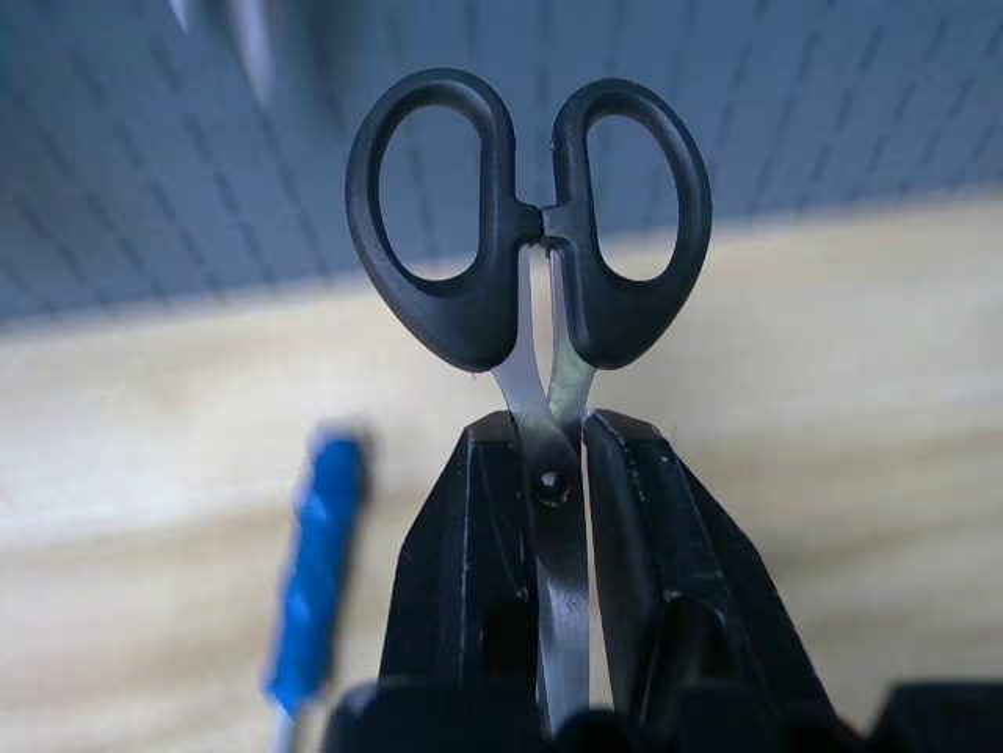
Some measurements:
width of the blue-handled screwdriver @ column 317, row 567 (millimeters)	19
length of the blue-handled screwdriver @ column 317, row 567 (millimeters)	94
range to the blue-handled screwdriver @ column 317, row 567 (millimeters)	199
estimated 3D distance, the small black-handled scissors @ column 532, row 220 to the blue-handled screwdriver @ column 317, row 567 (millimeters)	150
